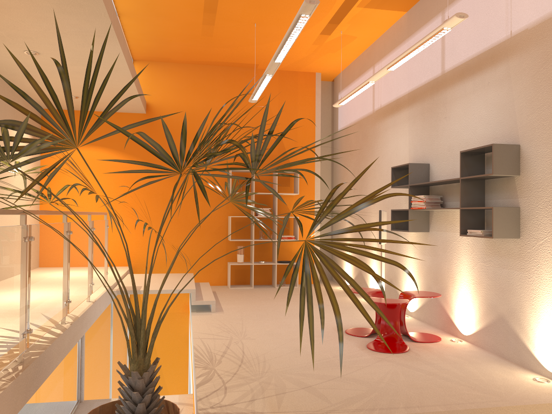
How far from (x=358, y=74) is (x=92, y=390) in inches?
234

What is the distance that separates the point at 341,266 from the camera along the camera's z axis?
854cm

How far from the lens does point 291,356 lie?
165 inches

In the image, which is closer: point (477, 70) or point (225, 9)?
point (477, 70)

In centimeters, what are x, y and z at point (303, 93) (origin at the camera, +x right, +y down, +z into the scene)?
(50, -206, 867)

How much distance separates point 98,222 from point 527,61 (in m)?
4.36

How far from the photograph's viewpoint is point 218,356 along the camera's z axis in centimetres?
416

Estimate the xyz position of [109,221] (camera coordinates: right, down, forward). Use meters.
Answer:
(-2.79, 0.25, 8.01)

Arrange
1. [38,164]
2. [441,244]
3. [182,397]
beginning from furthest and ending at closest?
[38,164]
[441,244]
[182,397]

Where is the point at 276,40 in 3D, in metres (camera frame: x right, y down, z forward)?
(0.00, -2.49, 7.14)

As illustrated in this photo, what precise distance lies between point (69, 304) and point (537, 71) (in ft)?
13.8

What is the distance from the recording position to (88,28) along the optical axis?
4445 mm

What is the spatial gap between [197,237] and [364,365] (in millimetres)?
4876

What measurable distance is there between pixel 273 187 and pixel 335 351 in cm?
449

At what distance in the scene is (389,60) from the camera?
663 centimetres

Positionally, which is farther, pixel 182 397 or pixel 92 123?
pixel 92 123

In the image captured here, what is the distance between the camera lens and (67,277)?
378cm

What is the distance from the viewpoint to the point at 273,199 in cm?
842

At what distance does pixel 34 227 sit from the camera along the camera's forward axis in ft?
9.63

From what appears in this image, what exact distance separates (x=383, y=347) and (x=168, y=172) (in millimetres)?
2980

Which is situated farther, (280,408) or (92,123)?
(92,123)

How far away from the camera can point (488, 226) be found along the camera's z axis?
4419 millimetres

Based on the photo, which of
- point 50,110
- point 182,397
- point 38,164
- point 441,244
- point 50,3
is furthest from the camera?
point 38,164
